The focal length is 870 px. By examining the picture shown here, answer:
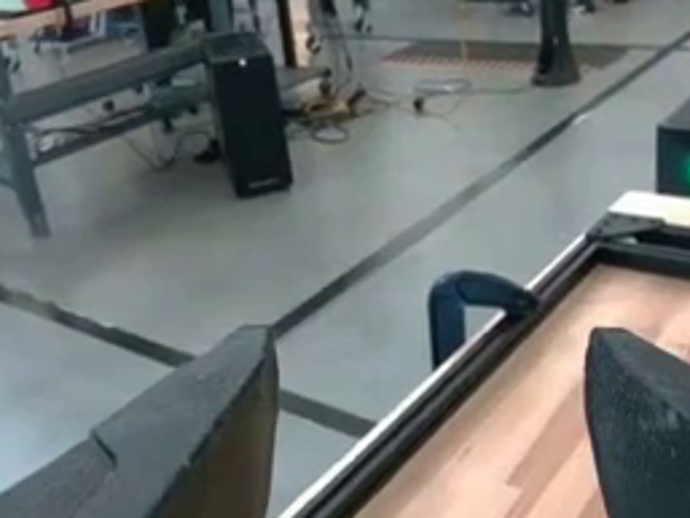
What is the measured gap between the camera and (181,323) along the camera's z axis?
275.0cm

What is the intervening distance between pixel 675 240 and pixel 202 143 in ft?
12.192

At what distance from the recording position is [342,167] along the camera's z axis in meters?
3.823

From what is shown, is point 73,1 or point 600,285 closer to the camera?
point 600,285

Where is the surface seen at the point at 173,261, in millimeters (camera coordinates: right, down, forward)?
(-623, 7, 3177)

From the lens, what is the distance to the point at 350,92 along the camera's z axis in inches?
185.54

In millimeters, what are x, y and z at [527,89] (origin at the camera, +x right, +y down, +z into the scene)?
(958, -889, 4514)

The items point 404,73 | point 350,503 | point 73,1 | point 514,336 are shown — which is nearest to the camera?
point 350,503

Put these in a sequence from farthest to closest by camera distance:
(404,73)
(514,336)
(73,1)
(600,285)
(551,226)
1. (404,73)
2. (73,1)
3. (551,226)
4. (600,285)
5. (514,336)

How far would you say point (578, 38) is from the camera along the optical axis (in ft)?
17.374

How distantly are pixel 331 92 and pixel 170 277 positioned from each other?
1.941 m

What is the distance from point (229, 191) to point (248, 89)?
47.7 centimetres

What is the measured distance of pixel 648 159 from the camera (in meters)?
3.420

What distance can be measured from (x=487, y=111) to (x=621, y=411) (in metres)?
4.298

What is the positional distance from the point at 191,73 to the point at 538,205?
177.1 cm

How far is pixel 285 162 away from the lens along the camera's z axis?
3623 mm

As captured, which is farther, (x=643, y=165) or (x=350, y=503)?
(x=643, y=165)

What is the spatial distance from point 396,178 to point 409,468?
3.031m

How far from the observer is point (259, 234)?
3279 millimetres

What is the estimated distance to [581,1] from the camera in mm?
5999

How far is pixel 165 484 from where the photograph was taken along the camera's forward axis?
0.220 ft

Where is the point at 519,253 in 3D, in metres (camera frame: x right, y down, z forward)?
(0.574, -0.019, 2.855)

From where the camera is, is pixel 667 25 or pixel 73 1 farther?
pixel 667 25
